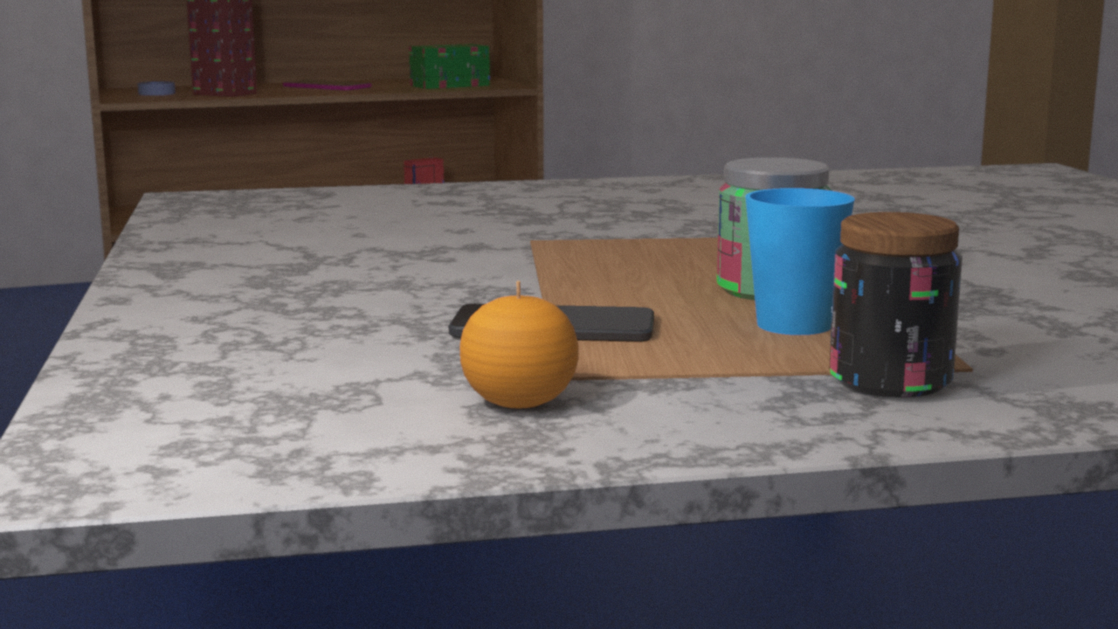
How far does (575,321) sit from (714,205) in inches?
21.19

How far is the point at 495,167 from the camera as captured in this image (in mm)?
2840

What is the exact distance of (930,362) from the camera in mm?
829

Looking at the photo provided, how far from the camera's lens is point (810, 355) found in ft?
3.039

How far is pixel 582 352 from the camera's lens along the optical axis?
933 mm

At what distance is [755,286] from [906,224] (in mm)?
171

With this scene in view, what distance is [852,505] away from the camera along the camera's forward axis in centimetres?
74.0

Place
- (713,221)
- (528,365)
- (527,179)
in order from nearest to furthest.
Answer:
(528,365), (713,221), (527,179)

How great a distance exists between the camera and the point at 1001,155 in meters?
3.792

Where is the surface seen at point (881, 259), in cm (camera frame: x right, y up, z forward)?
(19.1, 3.2, 81.8)

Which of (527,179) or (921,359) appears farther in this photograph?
(527,179)

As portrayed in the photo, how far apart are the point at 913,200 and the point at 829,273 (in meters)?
0.590

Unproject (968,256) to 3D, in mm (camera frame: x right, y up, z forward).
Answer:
(365, 52, 1234)

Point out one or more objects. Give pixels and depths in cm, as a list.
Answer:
- jar (895, 303): 81.8 cm

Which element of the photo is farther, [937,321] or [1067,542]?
[1067,542]

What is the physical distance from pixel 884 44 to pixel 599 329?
3967 mm

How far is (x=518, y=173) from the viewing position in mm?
2696

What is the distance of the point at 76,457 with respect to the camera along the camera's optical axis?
2.456ft
